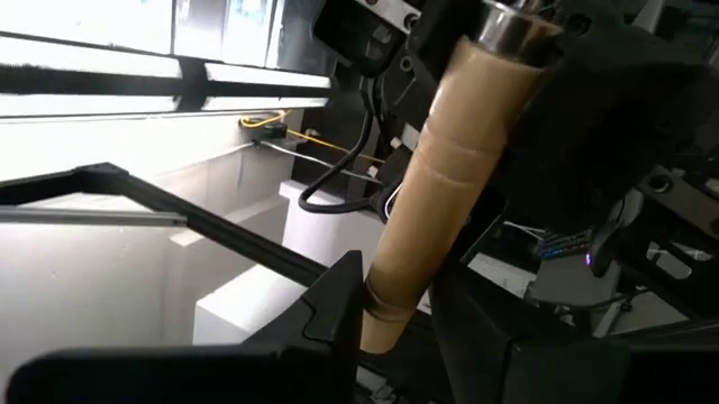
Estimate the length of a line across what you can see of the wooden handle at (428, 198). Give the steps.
Real size ~ 1.7 cm
Endpoints: (402, 186), (466, 216)
Size in pixels = sqrt((466 - 402)**2 + (216 - 186)**2) = 71 px
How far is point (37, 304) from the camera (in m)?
2.017
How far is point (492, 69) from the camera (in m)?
0.067
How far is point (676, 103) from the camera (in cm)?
9.4
